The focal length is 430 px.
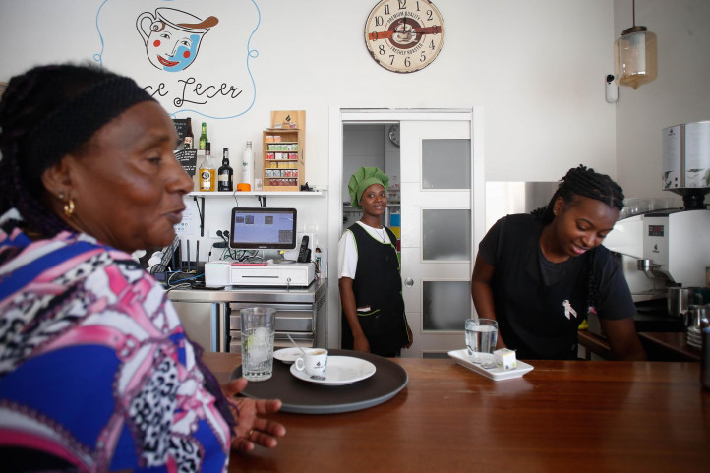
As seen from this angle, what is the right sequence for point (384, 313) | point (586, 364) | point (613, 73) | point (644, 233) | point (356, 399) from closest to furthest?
point (356, 399) < point (586, 364) < point (644, 233) < point (384, 313) < point (613, 73)

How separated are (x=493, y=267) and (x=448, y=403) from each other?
0.98 meters

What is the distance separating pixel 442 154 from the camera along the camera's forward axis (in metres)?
3.46

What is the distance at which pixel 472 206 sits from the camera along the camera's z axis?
11.2 ft

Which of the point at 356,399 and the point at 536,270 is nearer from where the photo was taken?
the point at 356,399

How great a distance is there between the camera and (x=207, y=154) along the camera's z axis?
340 cm

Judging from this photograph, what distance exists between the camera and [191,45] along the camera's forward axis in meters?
3.48

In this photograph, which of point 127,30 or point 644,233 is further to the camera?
point 127,30

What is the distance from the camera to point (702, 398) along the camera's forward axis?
3.60ft

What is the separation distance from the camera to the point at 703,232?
2.06 metres

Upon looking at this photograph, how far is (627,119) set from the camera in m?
3.20

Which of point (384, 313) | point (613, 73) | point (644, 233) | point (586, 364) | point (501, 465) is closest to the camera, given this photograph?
point (501, 465)

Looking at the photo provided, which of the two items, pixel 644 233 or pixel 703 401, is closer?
pixel 703 401

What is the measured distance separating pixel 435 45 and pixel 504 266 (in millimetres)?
2229

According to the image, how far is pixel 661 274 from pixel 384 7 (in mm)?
2662

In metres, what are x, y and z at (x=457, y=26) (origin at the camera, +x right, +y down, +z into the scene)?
(0.80, -1.64, 3.39)

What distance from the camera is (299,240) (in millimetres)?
3421

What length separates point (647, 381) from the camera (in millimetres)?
1220

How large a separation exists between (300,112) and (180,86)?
102 cm

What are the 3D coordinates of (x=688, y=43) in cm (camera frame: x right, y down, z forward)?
(194, -112, 255)

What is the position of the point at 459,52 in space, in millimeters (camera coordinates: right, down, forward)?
(818, -1439, 3401)

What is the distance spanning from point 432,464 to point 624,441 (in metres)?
0.41

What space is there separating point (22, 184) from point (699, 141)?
2.56 metres
